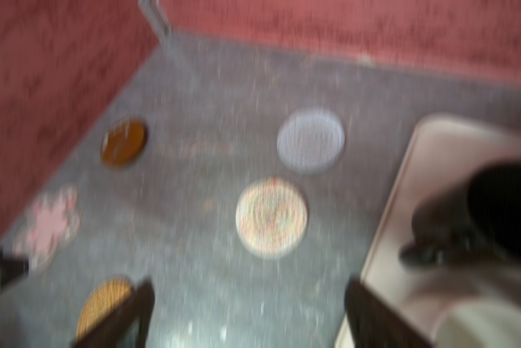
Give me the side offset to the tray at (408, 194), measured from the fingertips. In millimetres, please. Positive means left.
-217
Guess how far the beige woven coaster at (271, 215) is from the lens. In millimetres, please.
301
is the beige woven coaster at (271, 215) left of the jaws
Nope.
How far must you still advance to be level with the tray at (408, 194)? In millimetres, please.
165
